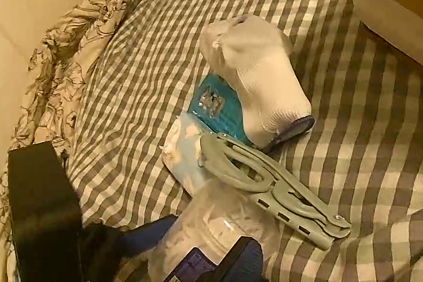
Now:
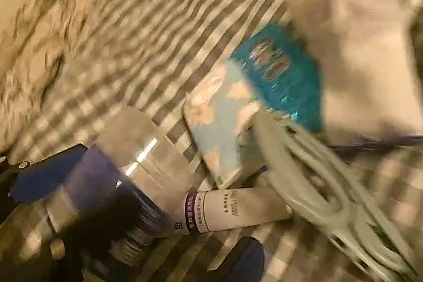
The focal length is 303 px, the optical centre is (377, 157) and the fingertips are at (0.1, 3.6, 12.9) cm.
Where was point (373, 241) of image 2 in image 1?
[292, 201]
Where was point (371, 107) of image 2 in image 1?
[267, 110]
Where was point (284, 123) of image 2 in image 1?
[225, 139]
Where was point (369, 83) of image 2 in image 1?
[260, 94]
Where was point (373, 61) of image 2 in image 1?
[259, 78]
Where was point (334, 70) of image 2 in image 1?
[241, 94]
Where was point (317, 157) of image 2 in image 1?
[250, 158]
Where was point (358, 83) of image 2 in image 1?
[255, 97]
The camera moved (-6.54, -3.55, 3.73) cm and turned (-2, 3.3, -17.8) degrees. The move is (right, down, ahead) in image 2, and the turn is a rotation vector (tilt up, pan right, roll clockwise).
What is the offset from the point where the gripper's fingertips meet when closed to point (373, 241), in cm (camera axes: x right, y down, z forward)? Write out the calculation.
Same point in image 1: (292, 201)
Lens distortion: small
Corrected for the turn = (292, 201) rotated by (2, -3.3, 17.8) degrees = (265, 160)
Disparity in x = 265 - 373 = -108 px
Pixels from centre = 265 - 377 = -112 px
Depth = (focal length · move right - pixels from centre · move ahead) / disparity = (303 · (-6.54) - (-112) · 3.73) / (-108) = (-1981.62 - (-417.76)) / (-108) = -1563.86 / (-108) = 14.5 cm
Right of the camera = (x - centre x) · depth / focal length = (373 - 377) · 14.5 / 303 = -0.2 cm
Down from the camera = (y - centre y) · depth / focal length = (241 - 157) · 14.5 / 303 = 4.0 cm
From the fingertips = (right, down, depth) - fingertips = (-0.2, 4.0, 14.5) - (0.1, 3.6, 12.9) = (-0.3, 0.4, 1.6) cm
If I closed now, would that point be between the fingertips? maybe
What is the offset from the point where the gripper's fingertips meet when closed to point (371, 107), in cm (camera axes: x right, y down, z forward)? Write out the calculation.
Same point in image 1: (267, 110)
Lens distortion: small
Corrected for the turn = (267, 110) rotated by (2, -3.3, 17.8) degrees = (268, 63)
Disparity in x = 268 - 371 = -103 px
Pixels from centre = 268 - 377 = -109 px
Depth = (focal length · move right - pixels from centre · move ahead) / disparity = (303 · (-6.54) - (-109) · 3.73) / (-103) = (-1981.62 - (-406.57)) / (-103) = -1575.05 / (-103) = 15.3 cm
Right of the camera = (x - centre x) · depth / focal length = (371 - 377) · 15.3 / 303 = -0.3 cm
Down from the camera = (y - centre y) · depth / focal length = (107 - 157) · 15.3 / 303 = -2.5 cm
From the fingertips = (right, down, depth) - fingertips = (-0.3, -2.5, 15.3) - (0.1, 3.6, 12.9) = (-0.4, -6.1, 2.4) cm
If I closed now, would that point be between the fingertips? no
